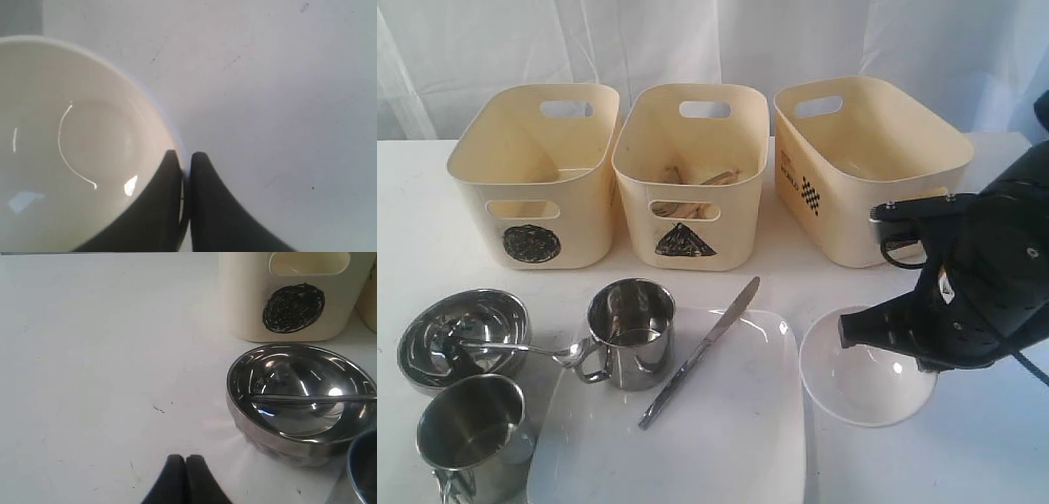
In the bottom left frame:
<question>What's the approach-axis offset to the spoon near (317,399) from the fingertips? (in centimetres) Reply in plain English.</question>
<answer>The gripper's remaining advance to be level with the spoon near (317,399) is 13.8 centimetres.</answer>
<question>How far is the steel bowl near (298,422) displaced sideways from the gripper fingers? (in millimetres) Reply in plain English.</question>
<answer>The side-to-side move that centers the gripper on the steel bowl near (298,422) is 96 millimetres to the right.</answer>
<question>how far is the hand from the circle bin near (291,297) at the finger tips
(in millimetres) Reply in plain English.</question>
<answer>The gap between the jaw tips and the circle bin near (291,297) is about 287 millimetres.</answer>
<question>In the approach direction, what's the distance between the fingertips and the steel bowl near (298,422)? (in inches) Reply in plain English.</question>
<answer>Moving straight along its axis, the tool tip reaches the level of the steel bowl near (298,422) after 5.5 inches.</answer>
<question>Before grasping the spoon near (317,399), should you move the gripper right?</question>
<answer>Yes.</answer>
